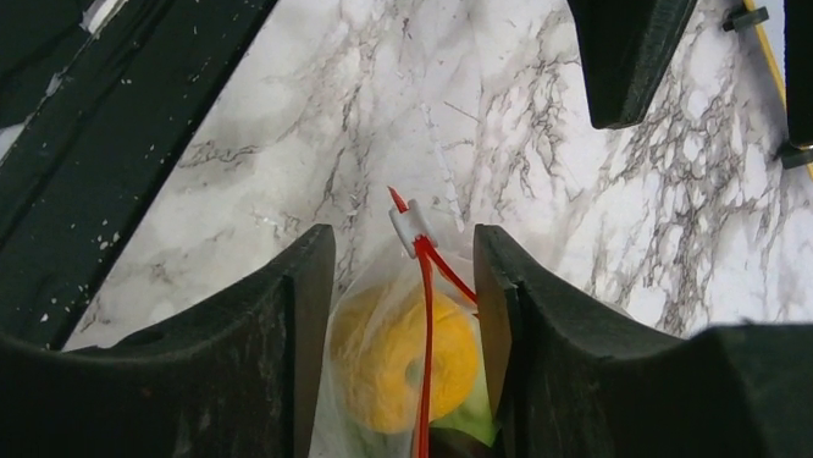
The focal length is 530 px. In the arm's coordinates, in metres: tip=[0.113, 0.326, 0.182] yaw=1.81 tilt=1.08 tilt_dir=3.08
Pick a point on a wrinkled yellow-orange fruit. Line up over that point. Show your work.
Wrinkled yellow-orange fruit: pixel (392, 354)
Spot straight below the gripper: (271, 235)
Error right in the image: about 0.019 m
Error up in the image: about -0.045 m
Image right, in the arm's axes = (cos(yaw), sin(yaw)) = (cos(1.81), sin(1.81)) = (-0.237, 0.972)
Image up, in the arm's axes = (-sin(yaw), cos(yaw)) = (-0.972, -0.237)
Move = error right * image right + error up * image up = 0.019 * (-0.237, 0.972) + (-0.045) * (-0.972, -0.237) = (0.039, 0.029) m
Goal = tip + move = (0.113, 0.326) + (0.039, 0.029) = (0.152, 0.355) m
Distance to move = sqrt(0.039^2 + 0.029^2) = 0.049 m
Lined up before the move (within 0.02 m)? 0.049 >= 0.02, so no
